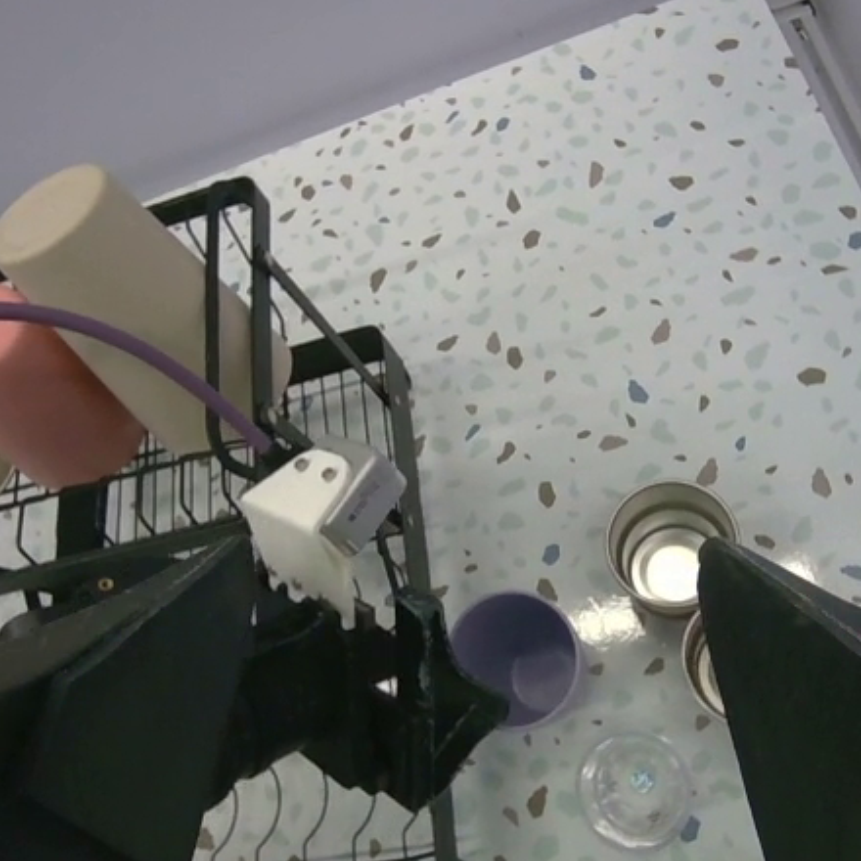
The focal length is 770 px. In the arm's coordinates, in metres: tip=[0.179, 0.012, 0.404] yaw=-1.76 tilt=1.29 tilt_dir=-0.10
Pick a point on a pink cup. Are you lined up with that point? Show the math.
Pink cup: at (10, 376)
Spot straight below the gripper: (652, 724)
Error right in the image: about -0.252 m
Error up in the image: about 0.133 m
Image right, in the arm's axes = (cos(yaw), sin(yaw)) = (cos(-1.76), sin(-1.76)) = (-0.188, -0.982)
Image up, in the arm's axes = (-sin(yaw), cos(yaw)) = (0.982, -0.188)
Move = error right * image right + error up * image up = -0.252 * (-0.188, -0.982) + 0.133 * (0.982, -0.188) = (0.178, 0.222) m
Target = tip + move = (0.179, 0.012) + (0.178, 0.222) = (0.357, 0.234) m
Length of the move = sqrt(0.178^2 + 0.222^2) = 0.285 m
Lined up (within 0.02 m)? 0.285 >= 0.02, so no
